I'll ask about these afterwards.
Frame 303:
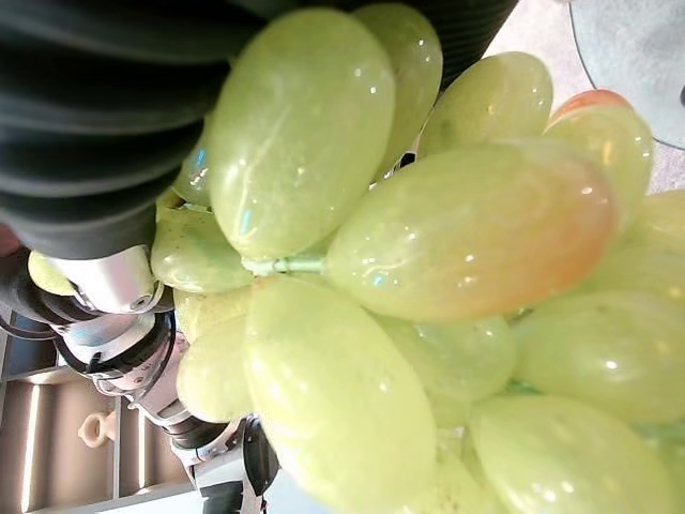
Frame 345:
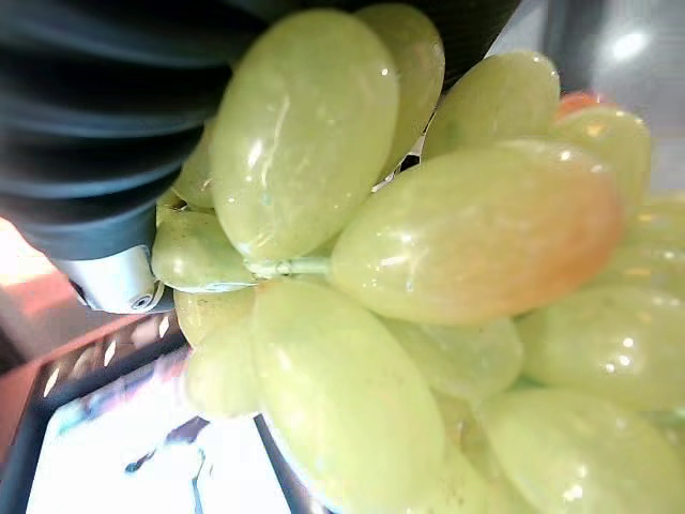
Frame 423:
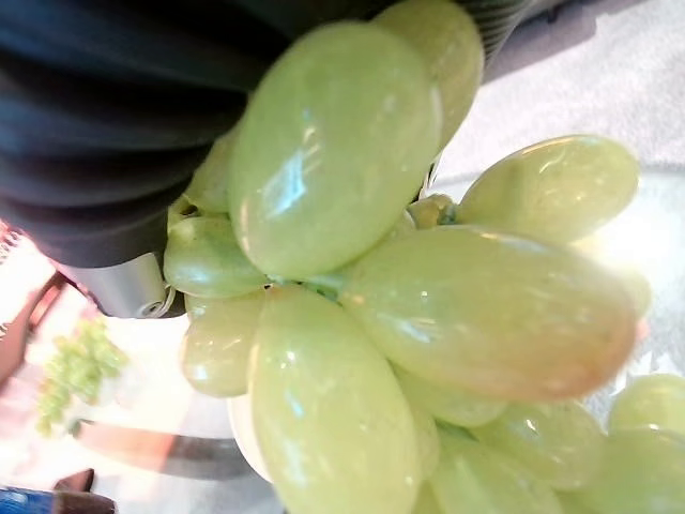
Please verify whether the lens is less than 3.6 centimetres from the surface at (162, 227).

No

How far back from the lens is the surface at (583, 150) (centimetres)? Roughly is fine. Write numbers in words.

Seven centimetres

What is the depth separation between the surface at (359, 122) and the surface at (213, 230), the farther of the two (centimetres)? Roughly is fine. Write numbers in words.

Three centimetres

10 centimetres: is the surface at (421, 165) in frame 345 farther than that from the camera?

No

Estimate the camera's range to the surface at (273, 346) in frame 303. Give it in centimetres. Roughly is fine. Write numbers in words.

Six centimetres

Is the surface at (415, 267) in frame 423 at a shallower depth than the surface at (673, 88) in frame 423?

Yes

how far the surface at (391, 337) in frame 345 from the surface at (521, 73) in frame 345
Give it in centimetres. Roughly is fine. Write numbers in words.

Seven centimetres

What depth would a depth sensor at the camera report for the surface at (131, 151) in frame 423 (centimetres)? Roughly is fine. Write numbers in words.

Five centimetres

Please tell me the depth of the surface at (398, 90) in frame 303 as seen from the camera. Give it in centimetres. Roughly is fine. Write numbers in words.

Six centimetres

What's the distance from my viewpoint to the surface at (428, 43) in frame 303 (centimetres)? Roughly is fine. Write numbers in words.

Six centimetres

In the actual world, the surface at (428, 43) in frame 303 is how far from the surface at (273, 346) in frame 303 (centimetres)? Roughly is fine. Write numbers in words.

Six centimetres

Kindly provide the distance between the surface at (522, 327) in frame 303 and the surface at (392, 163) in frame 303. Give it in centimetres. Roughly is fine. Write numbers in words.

Four centimetres

